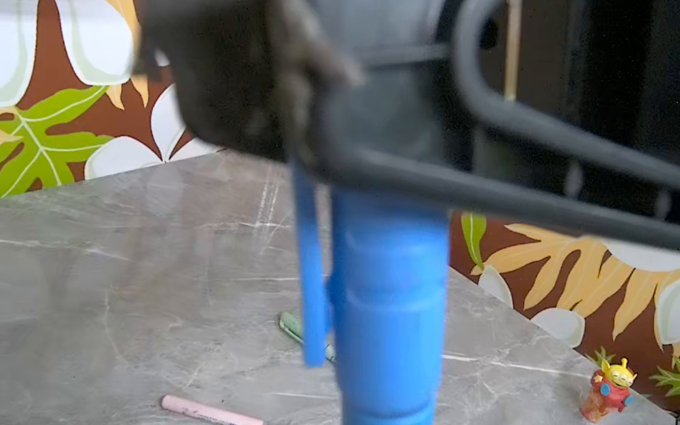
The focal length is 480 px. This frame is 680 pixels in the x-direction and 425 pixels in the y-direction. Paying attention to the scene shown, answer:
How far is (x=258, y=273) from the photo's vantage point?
54.7 cm

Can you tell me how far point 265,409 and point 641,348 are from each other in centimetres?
51.2

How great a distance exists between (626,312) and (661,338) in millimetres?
51

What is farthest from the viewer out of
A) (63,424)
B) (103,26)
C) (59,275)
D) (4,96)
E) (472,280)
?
(472,280)

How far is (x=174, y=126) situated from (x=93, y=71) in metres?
0.136

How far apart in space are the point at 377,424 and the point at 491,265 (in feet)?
2.246

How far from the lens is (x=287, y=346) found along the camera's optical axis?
466 millimetres

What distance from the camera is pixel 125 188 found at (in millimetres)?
608

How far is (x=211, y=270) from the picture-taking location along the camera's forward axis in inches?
20.80

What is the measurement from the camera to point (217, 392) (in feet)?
1.320

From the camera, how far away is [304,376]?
17.34 inches

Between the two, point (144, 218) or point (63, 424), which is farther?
point (144, 218)

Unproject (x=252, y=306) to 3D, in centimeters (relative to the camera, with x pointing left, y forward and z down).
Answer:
(8.9, 49.8, 9.3)

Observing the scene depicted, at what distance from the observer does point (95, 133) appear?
1.948 ft

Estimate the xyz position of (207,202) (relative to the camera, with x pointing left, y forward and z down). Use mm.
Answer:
(169, 636, -9)

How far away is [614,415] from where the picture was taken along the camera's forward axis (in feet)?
1.683

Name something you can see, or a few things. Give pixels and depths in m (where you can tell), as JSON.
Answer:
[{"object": "blue cap", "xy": [388, 278]}, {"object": "pink pen", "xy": [234, 419], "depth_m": 0.376}]

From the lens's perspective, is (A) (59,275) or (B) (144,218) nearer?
(A) (59,275)
